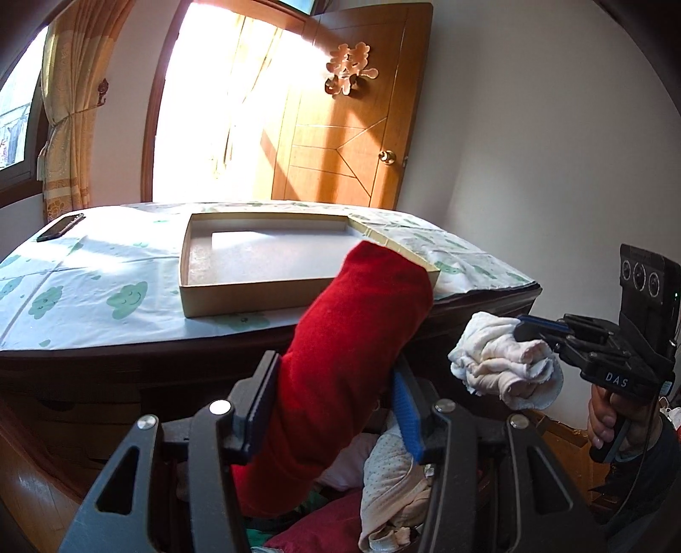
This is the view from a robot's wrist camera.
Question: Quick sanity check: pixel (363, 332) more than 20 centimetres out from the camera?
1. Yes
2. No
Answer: 2

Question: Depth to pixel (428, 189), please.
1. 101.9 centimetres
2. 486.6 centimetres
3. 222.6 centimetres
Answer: 1

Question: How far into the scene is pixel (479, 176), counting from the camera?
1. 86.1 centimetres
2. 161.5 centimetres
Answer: 1

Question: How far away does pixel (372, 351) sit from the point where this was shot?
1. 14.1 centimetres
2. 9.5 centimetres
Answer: 2

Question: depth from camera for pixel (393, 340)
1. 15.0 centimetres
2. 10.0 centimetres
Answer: 2

